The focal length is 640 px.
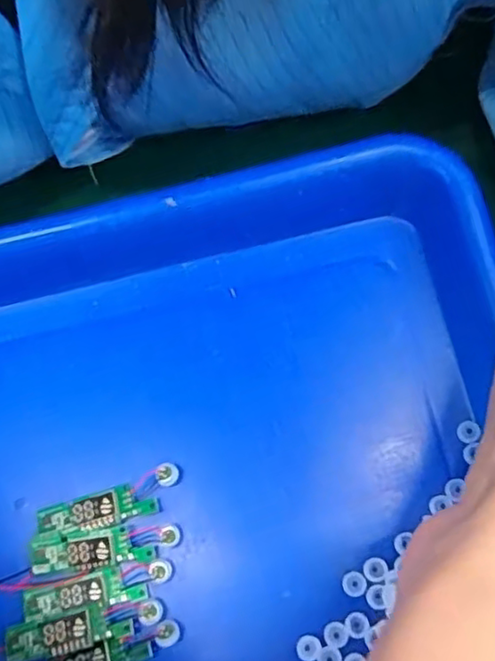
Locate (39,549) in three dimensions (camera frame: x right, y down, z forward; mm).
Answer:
(-71, 76, 220)

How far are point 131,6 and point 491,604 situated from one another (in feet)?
0.583

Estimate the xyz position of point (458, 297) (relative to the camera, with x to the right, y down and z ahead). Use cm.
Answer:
(7.7, -1.1, 22.5)

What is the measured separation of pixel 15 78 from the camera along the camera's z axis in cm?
21.0

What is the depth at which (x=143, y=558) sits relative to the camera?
0.215 metres

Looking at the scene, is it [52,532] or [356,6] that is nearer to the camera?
[356,6]

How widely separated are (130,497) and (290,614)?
6.9 cm

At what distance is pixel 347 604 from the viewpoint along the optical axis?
0.676ft

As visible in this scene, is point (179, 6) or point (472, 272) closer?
point (179, 6)

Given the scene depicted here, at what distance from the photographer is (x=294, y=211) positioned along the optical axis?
26.6 centimetres

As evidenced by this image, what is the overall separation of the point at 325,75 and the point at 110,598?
0.629 ft

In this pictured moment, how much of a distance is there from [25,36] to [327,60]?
0.093 metres

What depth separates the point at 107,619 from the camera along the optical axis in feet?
0.688

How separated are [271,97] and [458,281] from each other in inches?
3.63

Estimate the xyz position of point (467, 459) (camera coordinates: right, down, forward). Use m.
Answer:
(0.078, 0.046, 0.216)

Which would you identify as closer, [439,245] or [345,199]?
[439,245]

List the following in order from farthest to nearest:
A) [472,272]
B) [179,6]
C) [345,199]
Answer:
[345,199] → [472,272] → [179,6]

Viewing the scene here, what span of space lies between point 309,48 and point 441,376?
0.120 meters

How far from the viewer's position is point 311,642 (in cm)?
19.9

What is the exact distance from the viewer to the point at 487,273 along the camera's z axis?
213 mm

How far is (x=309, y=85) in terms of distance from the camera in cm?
22.6

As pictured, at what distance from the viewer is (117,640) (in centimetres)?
20.7

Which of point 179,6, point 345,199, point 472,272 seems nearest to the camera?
point 179,6
